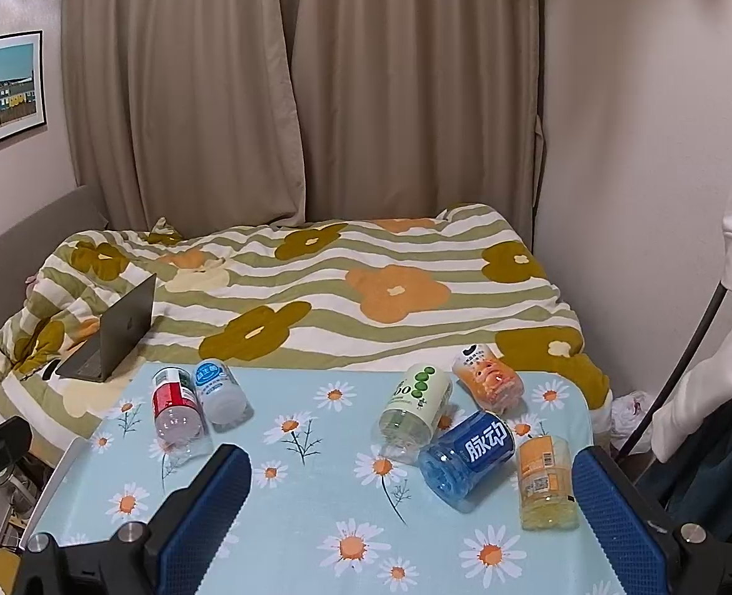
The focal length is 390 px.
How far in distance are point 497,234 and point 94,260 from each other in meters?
1.495

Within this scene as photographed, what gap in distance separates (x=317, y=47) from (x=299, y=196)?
633mm

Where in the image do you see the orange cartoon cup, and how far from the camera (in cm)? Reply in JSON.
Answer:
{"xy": [489, 384], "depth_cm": 43.0}

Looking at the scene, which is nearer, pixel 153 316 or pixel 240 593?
pixel 240 593

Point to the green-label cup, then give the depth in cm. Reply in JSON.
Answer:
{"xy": [417, 409], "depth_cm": 39.4}

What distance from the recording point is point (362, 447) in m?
0.427

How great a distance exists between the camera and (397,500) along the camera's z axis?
1.184 feet

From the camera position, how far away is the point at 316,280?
3.594 ft

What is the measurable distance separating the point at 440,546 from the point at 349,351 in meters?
0.560

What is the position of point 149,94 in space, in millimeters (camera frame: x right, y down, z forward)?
(-1042, -984, 1425)

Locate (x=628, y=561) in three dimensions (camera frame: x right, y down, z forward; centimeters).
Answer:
(6.1, 6.2, 5.9)

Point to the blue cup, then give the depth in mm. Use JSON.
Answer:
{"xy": [467, 465], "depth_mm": 330}

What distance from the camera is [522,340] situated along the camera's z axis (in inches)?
27.08

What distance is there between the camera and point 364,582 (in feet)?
0.932

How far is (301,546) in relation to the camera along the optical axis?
321 millimetres

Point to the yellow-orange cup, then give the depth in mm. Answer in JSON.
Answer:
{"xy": [545, 481], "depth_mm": 299}

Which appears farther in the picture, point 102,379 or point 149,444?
point 102,379

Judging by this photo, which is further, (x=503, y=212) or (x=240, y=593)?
(x=503, y=212)

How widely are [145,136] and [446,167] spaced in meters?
1.444

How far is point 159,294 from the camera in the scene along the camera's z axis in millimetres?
1165

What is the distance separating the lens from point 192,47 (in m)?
1.301
